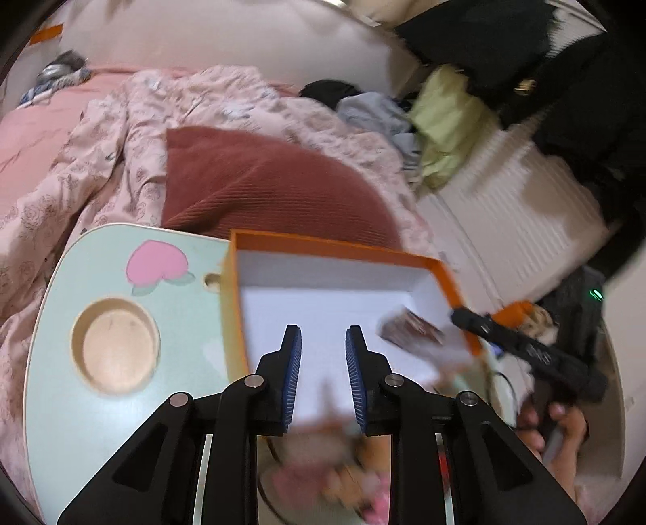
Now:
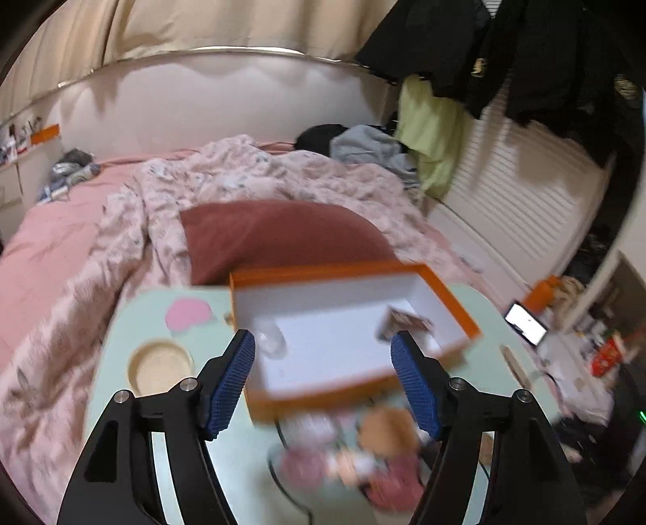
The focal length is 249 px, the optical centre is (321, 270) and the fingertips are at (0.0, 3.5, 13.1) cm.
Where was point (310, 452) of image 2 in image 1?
[308, 470]
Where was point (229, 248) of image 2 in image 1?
[223, 185]
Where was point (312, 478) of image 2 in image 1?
[308, 498]
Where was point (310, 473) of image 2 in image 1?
[306, 493]
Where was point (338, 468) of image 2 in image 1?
[337, 488]
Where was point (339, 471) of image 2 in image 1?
[338, 491]
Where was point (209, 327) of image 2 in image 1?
[183, 288]
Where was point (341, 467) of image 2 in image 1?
[341, 487]
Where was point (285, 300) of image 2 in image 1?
[291, 270]
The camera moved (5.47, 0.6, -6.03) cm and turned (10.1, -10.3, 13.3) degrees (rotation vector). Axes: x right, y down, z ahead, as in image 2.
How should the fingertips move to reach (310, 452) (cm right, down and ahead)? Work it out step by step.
Match in image 1: (308, 470)
Lens distortion: too large to triangulate
Depth by eye ≈ 16.0 cm
Right of the camera ≈ -0.9 cm
Down from the camera ≈ 14.5 cm
From the fingertips = (right, down, depth) - fingertips = (-0.9, 14.5, 16.0) - (0.0, 3.5, 13.1) = (-0.9, 11.0, 2.9) cm
If I closed now, would that point be between the fingertips? no
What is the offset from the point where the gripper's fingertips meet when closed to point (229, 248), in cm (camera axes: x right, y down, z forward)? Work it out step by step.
Match in image 1: (223, 185)
Lens distortion: too large to triangulate
Depth by eye ≈ 31.2 cm
Right of the camera ≈ -12.2 cm
Down from the camera ≈ -2.9 cm
From the fingertips = (right, down, depth) - fingertips = (-12.2, -2.9, 31.2) - (0.0, 3.5, 13.1) = (-12.2, -6.4, 18.1) cm
If I closed now, would that point be between the fingertips? no
